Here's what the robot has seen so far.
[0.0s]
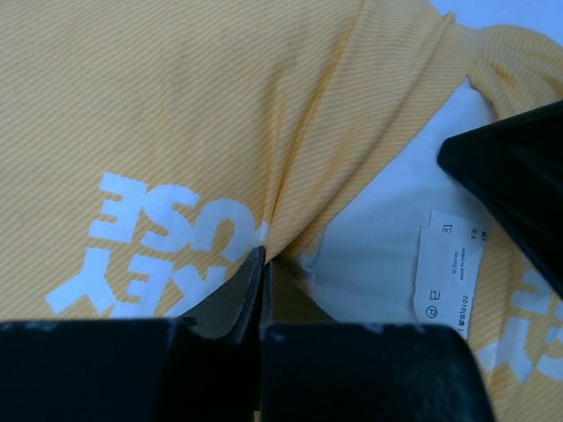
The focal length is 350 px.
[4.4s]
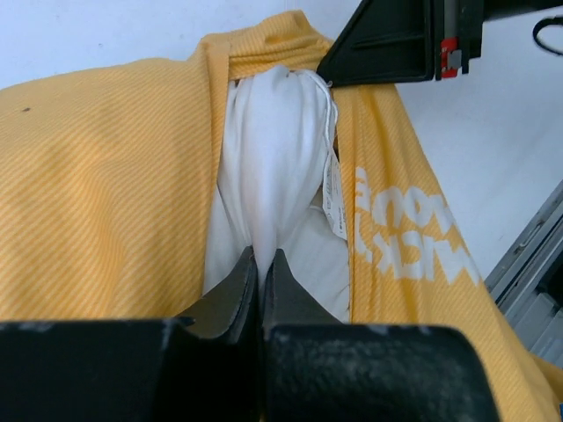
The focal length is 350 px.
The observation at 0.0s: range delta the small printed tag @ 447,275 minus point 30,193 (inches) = 1
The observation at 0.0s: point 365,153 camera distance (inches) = 6
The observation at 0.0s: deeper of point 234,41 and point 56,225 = point 234,41
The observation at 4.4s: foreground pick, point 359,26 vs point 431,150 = point 359,26
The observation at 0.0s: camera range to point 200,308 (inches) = 3
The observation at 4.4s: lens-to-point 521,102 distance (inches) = 16
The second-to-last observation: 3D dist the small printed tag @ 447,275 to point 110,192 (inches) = 6
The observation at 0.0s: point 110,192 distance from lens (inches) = 5
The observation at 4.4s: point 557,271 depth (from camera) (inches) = 16
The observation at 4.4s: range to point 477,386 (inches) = 1
